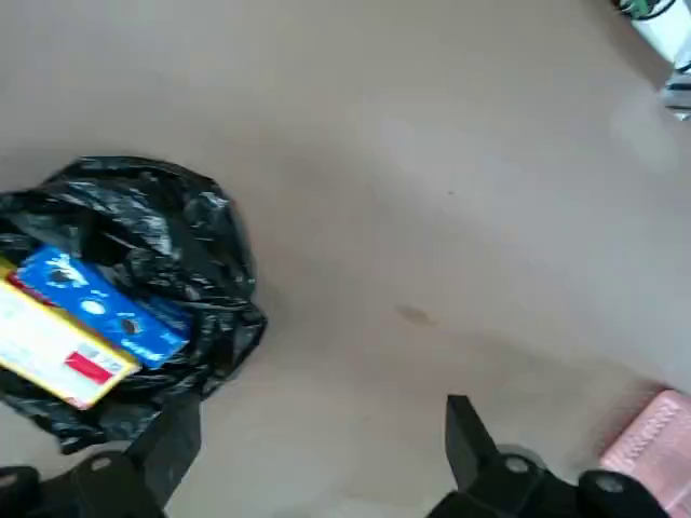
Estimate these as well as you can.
the black bag at pixel column 157, row 226 vertical offset from gripper line, tool frame (mm): up by 57
the black bag at pixel column 157, row 226 depth along approach from the fingertips (mm): 247
distance from fingertips to the blue box at pixel column 149, row 328 (mm): 390
fingertip-to-black bag at pixel column 157, row 226 lateral offset (mm): left by 177
